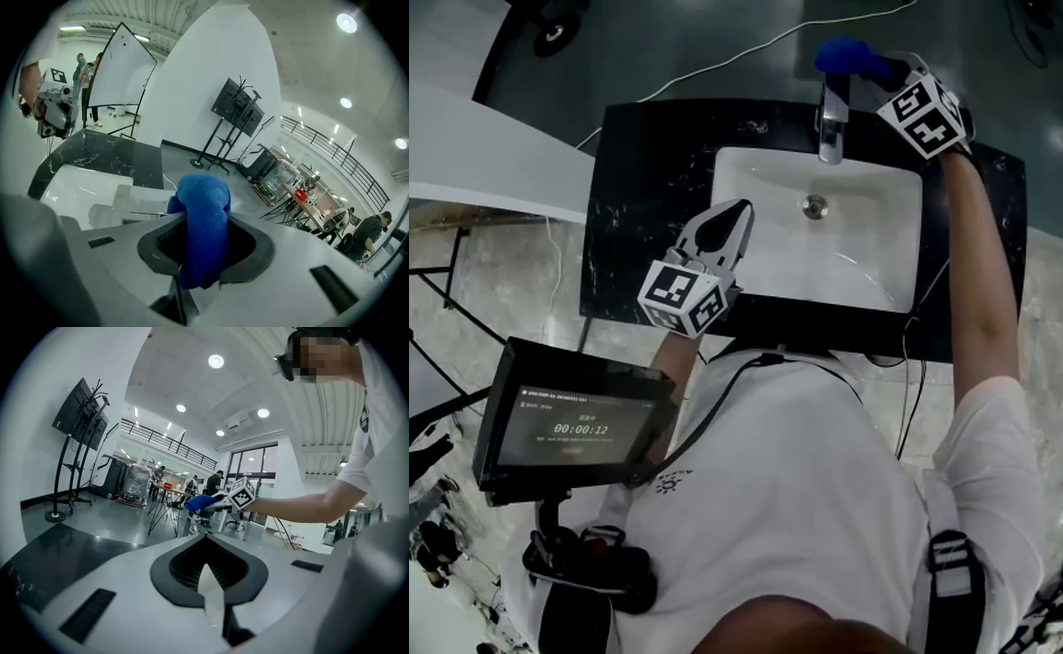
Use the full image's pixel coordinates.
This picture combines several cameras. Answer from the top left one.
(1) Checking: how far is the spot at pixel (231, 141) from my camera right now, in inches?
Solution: 79.2 inches.
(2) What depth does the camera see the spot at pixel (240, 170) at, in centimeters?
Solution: 284.5 centimeters.
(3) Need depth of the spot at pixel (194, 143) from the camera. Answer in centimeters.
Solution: 210.3 centimeters.
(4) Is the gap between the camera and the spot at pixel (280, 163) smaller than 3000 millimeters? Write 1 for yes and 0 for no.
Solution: 1
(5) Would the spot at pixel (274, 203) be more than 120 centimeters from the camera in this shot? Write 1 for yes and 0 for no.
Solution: 1
